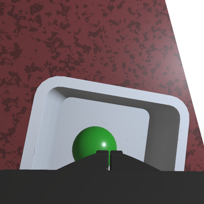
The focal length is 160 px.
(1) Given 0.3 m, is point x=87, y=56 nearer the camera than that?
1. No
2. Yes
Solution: 2. Yes
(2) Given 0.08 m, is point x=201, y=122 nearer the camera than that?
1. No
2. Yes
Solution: 1. No
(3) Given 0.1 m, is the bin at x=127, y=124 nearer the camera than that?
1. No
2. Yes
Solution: 1. No
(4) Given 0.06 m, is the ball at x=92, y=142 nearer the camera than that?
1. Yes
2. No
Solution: 2. No
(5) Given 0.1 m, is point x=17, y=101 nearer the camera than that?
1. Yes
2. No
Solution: 2. No
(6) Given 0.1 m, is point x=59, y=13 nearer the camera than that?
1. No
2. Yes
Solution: 1. No
